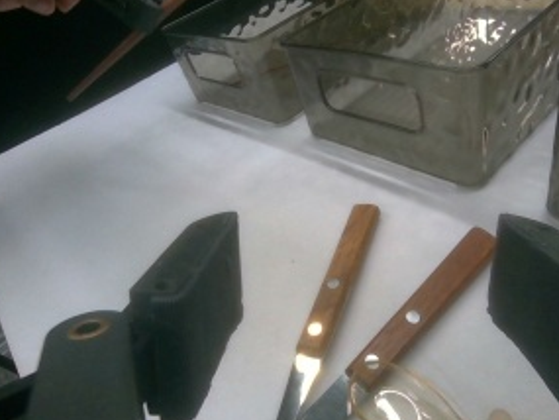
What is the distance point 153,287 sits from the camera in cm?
7.2

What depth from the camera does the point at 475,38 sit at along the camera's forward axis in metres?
0.378

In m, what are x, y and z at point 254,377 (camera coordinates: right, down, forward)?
(-0.011, 0.077, 0.198)

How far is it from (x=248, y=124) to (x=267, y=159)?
69 millimetres

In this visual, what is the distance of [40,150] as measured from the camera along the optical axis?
0.489 m

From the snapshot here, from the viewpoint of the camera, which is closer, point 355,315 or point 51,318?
point 355,315

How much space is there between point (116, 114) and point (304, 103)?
275 millimetres

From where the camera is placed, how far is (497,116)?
21.8 cm

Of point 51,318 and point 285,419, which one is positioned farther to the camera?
point 51,318

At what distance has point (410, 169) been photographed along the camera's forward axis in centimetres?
27.2

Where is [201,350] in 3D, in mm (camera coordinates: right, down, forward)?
(-14, 25, 77)

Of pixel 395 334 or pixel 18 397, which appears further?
pixel 395 334

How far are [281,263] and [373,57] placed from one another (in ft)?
0.419

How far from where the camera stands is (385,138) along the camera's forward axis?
0.269m

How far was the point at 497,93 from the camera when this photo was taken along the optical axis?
209mm

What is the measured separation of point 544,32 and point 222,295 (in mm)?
231

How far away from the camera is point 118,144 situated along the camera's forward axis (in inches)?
17.41
